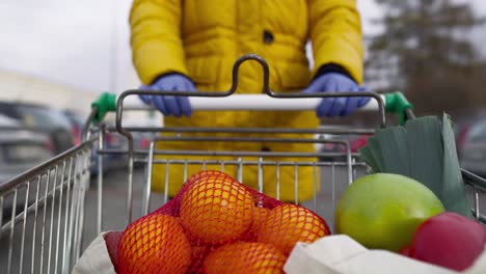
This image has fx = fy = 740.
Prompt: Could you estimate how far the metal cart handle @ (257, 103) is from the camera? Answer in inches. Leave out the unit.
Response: 45.7

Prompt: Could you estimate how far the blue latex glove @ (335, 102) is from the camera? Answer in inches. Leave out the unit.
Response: 47.2

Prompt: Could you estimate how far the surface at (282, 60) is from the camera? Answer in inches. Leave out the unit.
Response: 55.0

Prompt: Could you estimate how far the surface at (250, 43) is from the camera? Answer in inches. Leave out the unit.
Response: 54.4

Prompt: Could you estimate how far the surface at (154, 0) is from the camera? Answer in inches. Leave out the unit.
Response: 54.6

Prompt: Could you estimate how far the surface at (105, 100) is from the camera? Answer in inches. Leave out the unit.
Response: 48.7

